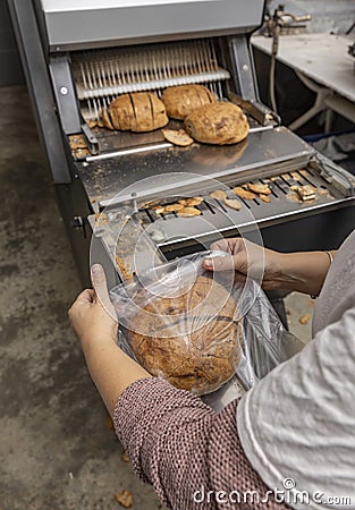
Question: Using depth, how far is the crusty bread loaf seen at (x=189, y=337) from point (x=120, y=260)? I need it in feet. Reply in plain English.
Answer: They're about 0.8 ft apart.

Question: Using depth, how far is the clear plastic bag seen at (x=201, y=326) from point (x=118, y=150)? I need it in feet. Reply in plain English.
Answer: They're about 2.2 ft apart.

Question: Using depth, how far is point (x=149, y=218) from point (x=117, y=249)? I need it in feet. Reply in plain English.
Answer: They're about 0.6 ft apart.

